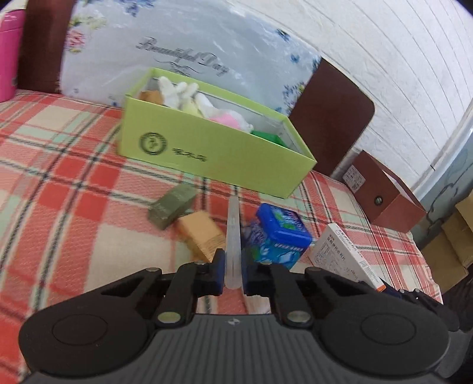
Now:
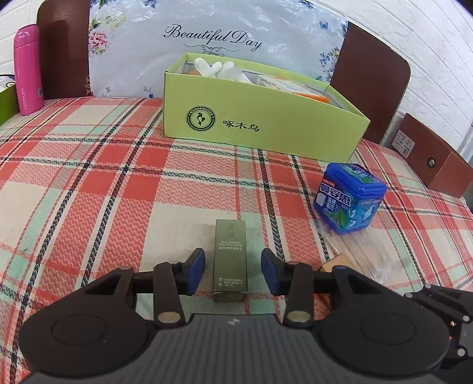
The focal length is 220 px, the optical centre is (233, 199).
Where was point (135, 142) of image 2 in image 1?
[91, 158]
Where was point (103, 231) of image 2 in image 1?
[55, 245]
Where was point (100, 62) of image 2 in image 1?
[74, 62]
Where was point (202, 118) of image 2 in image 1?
[155, 143]
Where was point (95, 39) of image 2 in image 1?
[73, 37]
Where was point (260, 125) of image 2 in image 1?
[207, 157]
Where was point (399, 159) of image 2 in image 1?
[347, 193]
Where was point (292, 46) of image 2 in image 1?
[258, 75]
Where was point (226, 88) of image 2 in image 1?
[179, 119]
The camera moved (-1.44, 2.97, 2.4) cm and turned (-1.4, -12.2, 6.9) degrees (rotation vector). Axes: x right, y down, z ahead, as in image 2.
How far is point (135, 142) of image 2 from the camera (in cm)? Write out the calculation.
Match in image 1: (91, 158)
Lens distortion: too large to triangulate
Estimated depth ~ 24.7 cm
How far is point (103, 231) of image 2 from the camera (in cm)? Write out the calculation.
Match in image 1: (55, 245)
Lens distortion: too large to triangulate
Estimated depth ~ 16.1 cm
